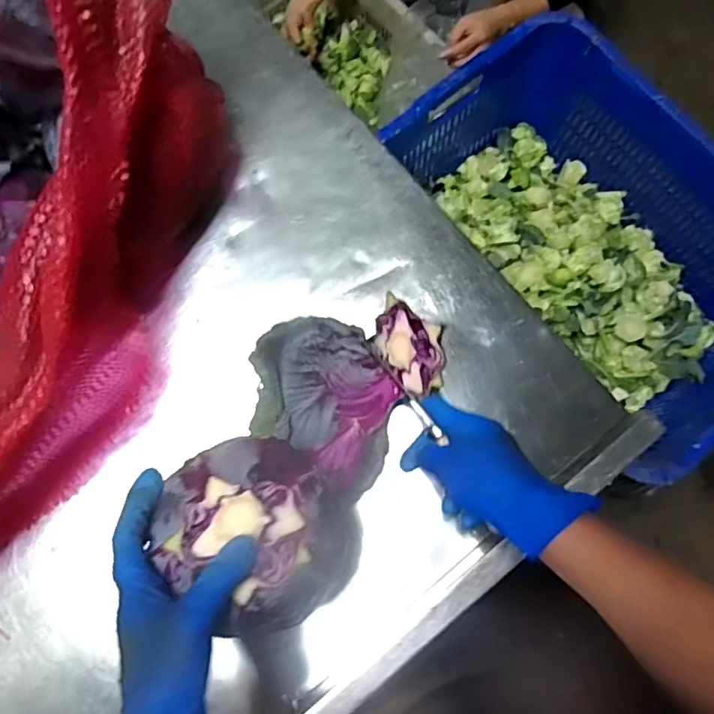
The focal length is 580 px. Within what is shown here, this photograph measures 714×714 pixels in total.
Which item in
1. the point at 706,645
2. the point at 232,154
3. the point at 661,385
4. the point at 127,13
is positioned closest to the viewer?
the point at 706,645

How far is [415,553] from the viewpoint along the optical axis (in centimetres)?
66.8

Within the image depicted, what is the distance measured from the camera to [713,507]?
4.094 ft

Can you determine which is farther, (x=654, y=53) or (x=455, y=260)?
(x=654, y=53)

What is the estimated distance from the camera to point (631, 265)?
0.98m

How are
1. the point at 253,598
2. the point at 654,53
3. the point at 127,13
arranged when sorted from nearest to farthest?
the point at 253,598 → the point at 127,13 → the point at 654,53

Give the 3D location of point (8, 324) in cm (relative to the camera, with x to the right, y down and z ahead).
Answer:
(-25.7, -2.4, 42.5)

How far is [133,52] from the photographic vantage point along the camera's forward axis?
1.385ft

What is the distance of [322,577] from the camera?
391 millimetres

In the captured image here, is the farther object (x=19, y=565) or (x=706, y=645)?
(x=19, y=565)

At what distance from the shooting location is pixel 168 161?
1.560 ft

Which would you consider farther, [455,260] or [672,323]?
[672,323]

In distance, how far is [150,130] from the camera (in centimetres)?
44.5

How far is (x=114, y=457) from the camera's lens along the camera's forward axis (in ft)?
1.76

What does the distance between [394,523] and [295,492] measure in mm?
314

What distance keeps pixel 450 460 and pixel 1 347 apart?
349 mm

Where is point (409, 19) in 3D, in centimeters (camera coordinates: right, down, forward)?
(10.1, -64.6, 110.3)

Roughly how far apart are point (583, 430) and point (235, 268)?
0.36 metres

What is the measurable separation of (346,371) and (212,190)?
0.23 meters

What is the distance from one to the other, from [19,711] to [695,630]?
0.50m

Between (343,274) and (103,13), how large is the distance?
0.905 feet

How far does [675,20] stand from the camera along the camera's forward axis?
1.70 metres

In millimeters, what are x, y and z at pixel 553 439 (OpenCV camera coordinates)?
(176, 74, 518)
